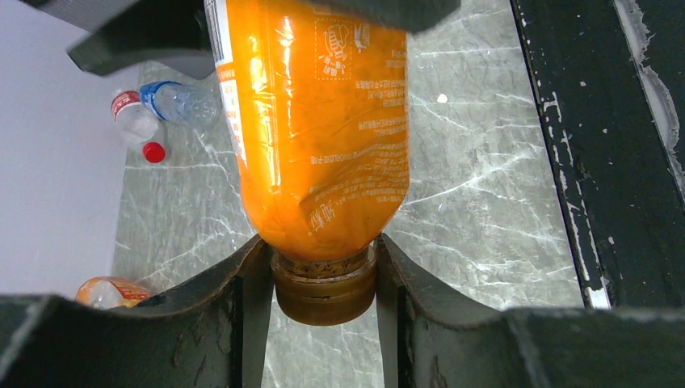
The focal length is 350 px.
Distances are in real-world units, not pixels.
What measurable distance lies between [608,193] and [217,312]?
267mm

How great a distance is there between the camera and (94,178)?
644 mm

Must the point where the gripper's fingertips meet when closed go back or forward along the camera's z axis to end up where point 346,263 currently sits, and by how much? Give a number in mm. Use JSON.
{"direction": "back", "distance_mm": 33}

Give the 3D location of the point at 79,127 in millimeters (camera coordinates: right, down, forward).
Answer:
(-488, -128, 642)

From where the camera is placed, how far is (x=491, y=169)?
288 millimetres

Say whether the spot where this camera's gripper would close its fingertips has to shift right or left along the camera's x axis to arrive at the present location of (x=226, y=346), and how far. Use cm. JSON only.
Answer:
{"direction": "left", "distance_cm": 2.1}

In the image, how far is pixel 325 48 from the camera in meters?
0.087

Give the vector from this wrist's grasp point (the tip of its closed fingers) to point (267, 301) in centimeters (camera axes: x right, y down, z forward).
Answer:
(-2.0, 2.0, -2.5)

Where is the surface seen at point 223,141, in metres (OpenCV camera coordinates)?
(-0.174, -0.080, 0.513)

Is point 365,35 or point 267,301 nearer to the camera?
point 365,35

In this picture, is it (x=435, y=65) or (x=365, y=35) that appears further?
(x=435, y=65)

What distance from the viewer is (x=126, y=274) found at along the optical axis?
597 mm

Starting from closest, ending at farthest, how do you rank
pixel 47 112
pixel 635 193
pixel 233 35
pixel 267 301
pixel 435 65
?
pixel 233 35
pixel 267 301
pixel 635 193
pixel 435 65
pixel 47 112

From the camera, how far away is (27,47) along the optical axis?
0.603 meters

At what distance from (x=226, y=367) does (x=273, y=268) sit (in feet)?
0.150

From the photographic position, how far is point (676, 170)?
21.9 cm

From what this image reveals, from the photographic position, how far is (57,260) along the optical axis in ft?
1.887

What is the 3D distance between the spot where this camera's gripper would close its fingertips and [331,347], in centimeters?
22.9

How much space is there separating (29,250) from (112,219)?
13.1 cm

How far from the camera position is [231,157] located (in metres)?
0.494

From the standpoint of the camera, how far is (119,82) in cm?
71.7

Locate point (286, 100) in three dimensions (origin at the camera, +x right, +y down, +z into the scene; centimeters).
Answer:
(-1.4, -2.4, 8.9)

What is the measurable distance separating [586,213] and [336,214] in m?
0.223

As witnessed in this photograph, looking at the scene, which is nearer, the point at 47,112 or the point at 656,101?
the point at 656,101

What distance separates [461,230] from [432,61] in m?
0.168

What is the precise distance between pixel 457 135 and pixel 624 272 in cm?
15.7

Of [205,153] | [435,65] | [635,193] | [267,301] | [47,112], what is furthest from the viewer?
[47,112]
